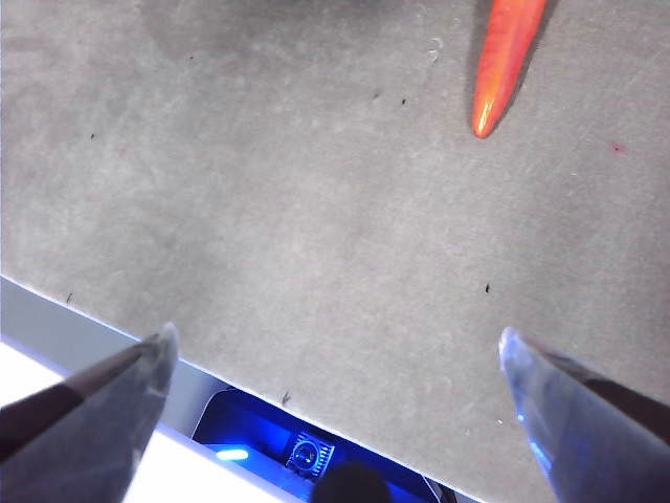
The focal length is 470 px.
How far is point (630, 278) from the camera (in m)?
0.30
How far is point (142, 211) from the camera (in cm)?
41.4
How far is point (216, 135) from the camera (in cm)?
41.5
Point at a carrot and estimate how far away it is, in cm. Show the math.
Position in the image: (515, 18)
Opposite edges: (481, 58), (518, 71)
Span in pixels = √((518 − 481)² + (71 − 58)²) = 39 px
Real span ≈ 2.9 cm
Depth = focal length × real span ÷ span in pixels = 470 × 2.9 ÷ 39 = 34.9 cm
